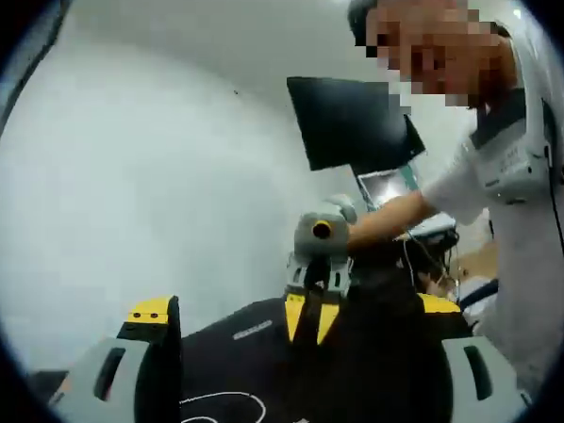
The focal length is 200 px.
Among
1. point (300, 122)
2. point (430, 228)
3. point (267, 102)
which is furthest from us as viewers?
point (267, 102)

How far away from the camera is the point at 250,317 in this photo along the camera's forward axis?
2.148 feet

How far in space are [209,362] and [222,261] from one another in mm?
540

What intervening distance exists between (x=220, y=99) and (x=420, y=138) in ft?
4.642

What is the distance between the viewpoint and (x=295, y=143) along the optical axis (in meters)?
2.194

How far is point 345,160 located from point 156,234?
760 mm

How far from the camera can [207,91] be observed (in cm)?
124.0

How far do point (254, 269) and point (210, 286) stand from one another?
0.287 m

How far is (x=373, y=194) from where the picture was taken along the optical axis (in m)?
0.677

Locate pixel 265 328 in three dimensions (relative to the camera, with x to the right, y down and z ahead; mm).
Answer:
(-51, 338, 507)

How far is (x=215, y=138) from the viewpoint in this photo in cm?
114.7

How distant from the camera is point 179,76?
3.407 ft

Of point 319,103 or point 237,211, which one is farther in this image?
point 237,211

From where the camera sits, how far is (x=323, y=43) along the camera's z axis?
134.8cm

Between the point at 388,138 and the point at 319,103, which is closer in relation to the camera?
the point at 319,103

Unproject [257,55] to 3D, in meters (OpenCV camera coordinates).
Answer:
(-0.237, -1.366, 1.343)

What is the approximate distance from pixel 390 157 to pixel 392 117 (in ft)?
0.741

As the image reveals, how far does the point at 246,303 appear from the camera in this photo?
2.818 feet

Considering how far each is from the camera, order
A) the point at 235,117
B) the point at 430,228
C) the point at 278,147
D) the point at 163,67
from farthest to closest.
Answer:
the point at 278,147 > the point at 235,117 > the point at 163,67 > the point at 430,228

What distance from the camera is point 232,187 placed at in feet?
3.640

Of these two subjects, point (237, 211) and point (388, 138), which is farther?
point (237, 211)

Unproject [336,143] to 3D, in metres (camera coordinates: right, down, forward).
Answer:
(0.194, -0.246, 0.675)

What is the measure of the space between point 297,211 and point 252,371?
1362 mm
